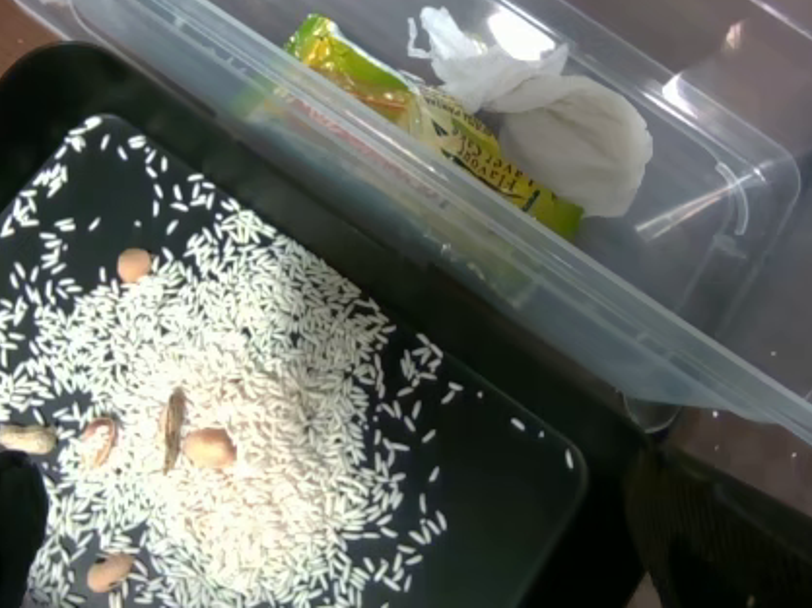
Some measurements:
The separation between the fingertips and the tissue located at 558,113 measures 183 millimeters.
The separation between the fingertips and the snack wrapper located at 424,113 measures 176 millimeters.
